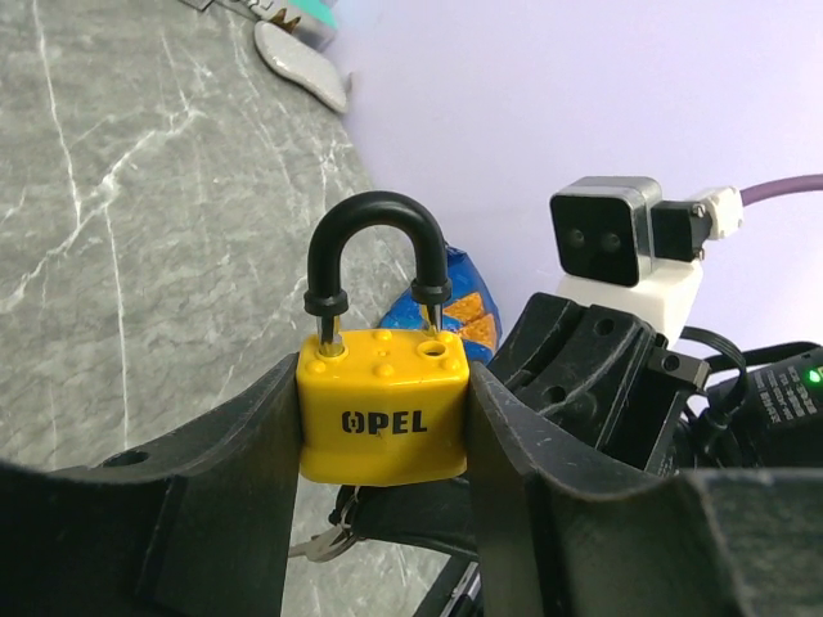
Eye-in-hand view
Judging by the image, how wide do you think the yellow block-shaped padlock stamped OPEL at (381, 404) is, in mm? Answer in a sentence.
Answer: The real width of the yellow block-shaped padlock stamped OPEL at (381, 404) is roughly 40 mm.
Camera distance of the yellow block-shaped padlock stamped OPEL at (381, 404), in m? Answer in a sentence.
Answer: The camera is separated from the yellow block-shaped padlock stamped OPEL at (381, 404) by 0.123 m.
